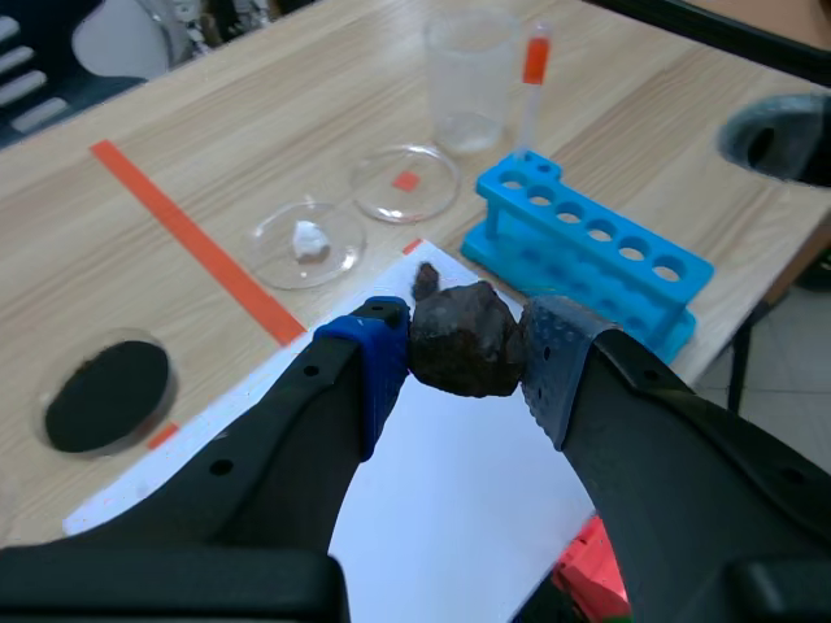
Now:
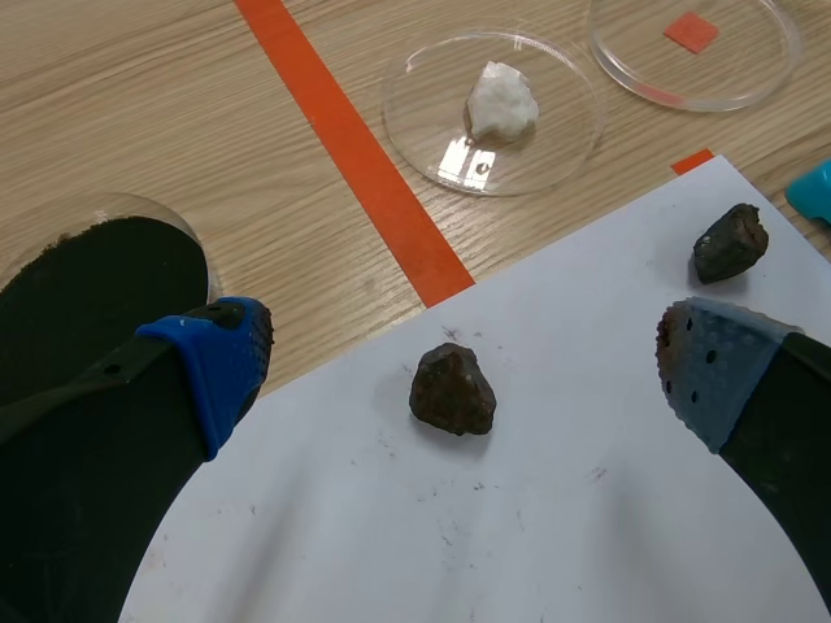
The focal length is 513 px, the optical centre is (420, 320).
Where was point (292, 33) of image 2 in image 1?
[191, 228]
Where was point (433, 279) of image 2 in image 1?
[285, 333]
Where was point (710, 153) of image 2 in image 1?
[420, 240]
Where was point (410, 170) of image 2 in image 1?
[266, 285]
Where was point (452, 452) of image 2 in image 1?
hidden
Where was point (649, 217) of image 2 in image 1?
[391, 278]
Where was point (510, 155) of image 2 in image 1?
[318, 264]
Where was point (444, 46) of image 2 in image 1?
[276, 216]
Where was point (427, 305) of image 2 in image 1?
[284, 346]
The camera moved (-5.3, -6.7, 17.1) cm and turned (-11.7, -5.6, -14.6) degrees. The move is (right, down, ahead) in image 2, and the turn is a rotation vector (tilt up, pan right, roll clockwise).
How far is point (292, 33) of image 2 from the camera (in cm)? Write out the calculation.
Same point in image 1: (191, 228)
Lens distortion: small
Corrected for the turn = (191, 228) rotated by (11.7, 5.6, 14.6) degrees = (279, 69)
Shift in y = 69 - 33 = 36 px
Pixels from centre = 69 - 320 = -251 px
Depth = (focal length * move down - pixels from centre * move ahead) / shift = (513 * (-6.7) - (-251) * 17.1) / 36 = (-3437.1 - (-4292.1)) / 36 = 855 / 36 = 23.8 cm
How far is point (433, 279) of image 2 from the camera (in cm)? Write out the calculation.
Same point in image 1: (285, 333)
Lens distortion: small
Corrected for the turn = (285, 333) rotated by (11.7, 5.6, 14.6) degrees = (349, 201)
Shift in x = 349 - 433 = -84 px
Pixels from centre = 349 - 420 = -71 px
Depth = (focal length * move right - pixels from centre * move ahead) / shift = (513 * (-5.3) - (-71) * 17.1) / (-84) = (-2718.9 - (-1214.1)) / (-84) = -1504.8 / (-84) = 17.9 cm
